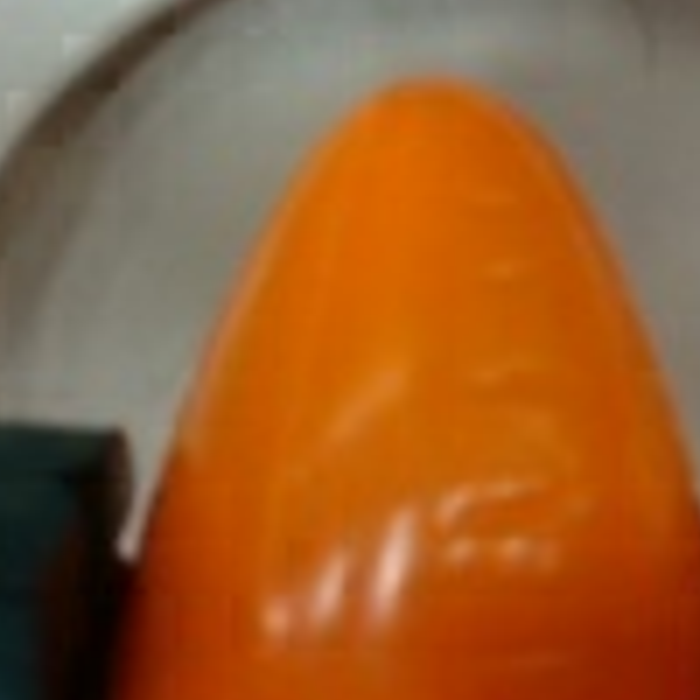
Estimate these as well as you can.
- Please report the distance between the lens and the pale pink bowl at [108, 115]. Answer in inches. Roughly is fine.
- 4 inches
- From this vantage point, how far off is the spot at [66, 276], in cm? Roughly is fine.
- 11 centimetres
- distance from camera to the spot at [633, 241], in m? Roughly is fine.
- 0.10 metres
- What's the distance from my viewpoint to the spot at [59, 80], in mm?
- 99 millimetres
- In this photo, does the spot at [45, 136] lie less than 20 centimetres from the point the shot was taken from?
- Yes
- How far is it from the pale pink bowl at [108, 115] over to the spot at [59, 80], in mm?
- 5 millimetres
